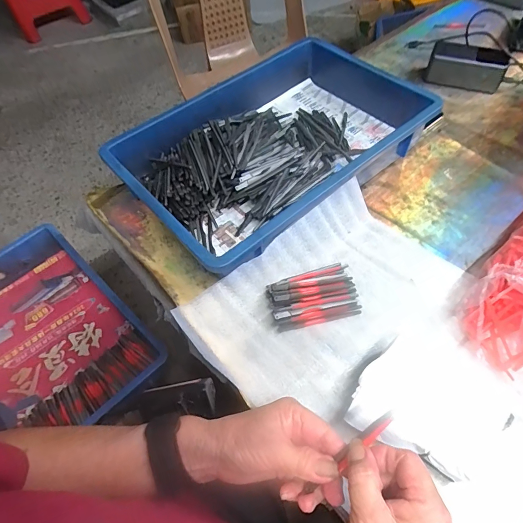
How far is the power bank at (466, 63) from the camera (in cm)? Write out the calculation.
Opposite edges: (429, 61), (505, 73)
True size ≈ 13.8 cm
Size in the image = √((505 − 429)² + (73 − 61)²) = 77 px
Focal length ≈ 350 px
Distance from the camera = focal length × true size ÷ size in the image = 350 × 13.8 ÷ 77 = 62.7 cm
